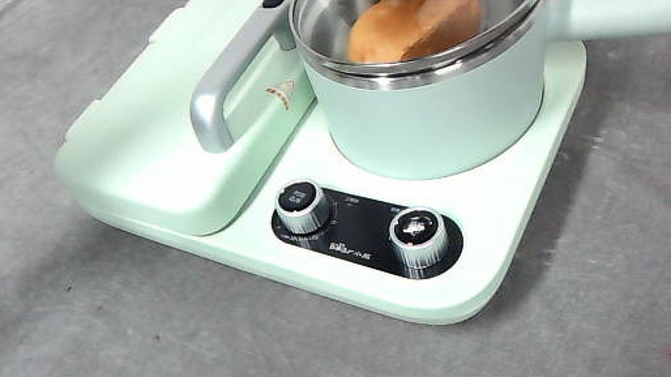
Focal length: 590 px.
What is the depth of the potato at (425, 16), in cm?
35.3
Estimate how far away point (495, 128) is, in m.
0.368
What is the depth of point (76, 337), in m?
0.471
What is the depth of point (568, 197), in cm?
42.2
